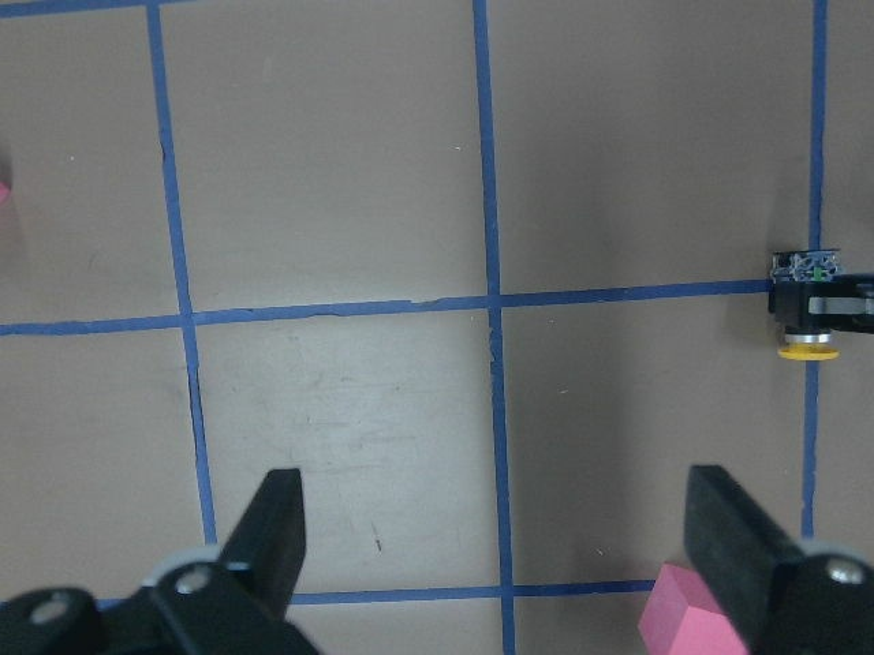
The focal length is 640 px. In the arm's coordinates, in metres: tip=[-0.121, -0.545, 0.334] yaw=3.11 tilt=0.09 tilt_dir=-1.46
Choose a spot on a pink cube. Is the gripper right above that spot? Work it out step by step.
Pink cube: pixel (684, 621)
Going straight down, the gripper lands at: (479, 326)
Error right in the image ≈ 0.143 m
Error up in the image ≈ -0.204 m
Image right, in the arm's axes = (cos(yaw), sin(yaw)) = (cos(3.11), sin(3.11)) = (-1.000, 0.032)
Image up, in the arm's axes = (-sin(yaw), cos(yaw)) = (-0.032, -1.000)
Move = error right · image right + error up · image up = 0.143 · (-1.000, 0.032) + (-0.204) · (-0.032, -1.000) = (-0.136, 0.209) m
Target = tip + move = (-0.121, -0.545) + (-0.136, 0.209) = (-0.257, -0.336) m
Distance to move = √((-0.136)² + 0.209²) = 0.249 m
Lined up (within 0.02 m)? 0.249 ≥ 0.02, so no
